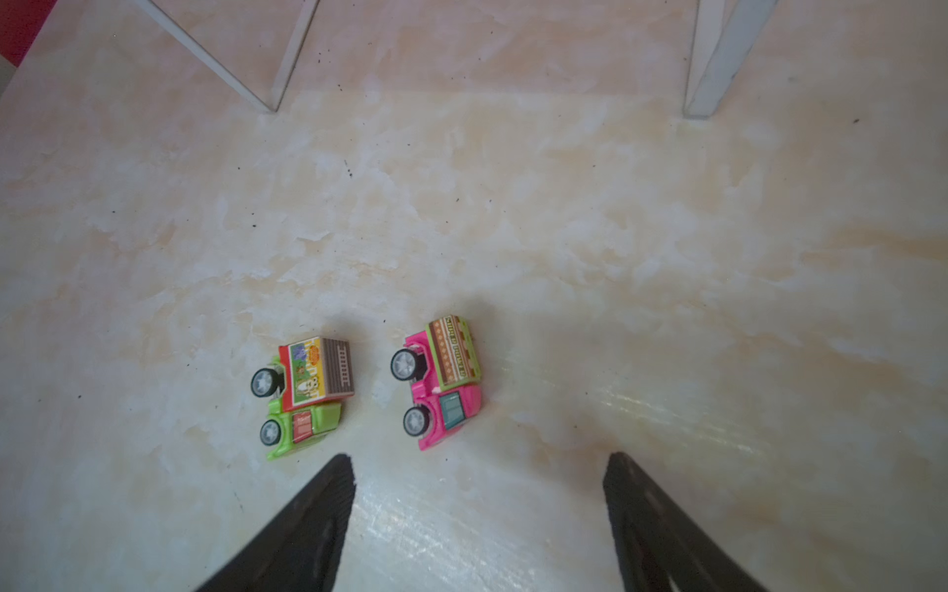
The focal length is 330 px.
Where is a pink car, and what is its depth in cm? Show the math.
Pixel: (443, 381)
Edges: (411, 390), (480, 370)
Size in pixels = √((480 − 411)² + (390 − 370)²) = 72 px
Actual size ≈ 3.1 cm
Depth = focal length × actual size / size in pixels = 330 × 3.1 / 72 = 14.2 cm
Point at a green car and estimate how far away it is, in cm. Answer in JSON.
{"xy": [302, 397], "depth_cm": 15.9}
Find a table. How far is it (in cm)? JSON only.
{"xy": [667, 257], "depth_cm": 15.5}
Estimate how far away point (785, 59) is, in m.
0.160
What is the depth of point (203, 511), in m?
0.191
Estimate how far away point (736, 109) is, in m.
0.161
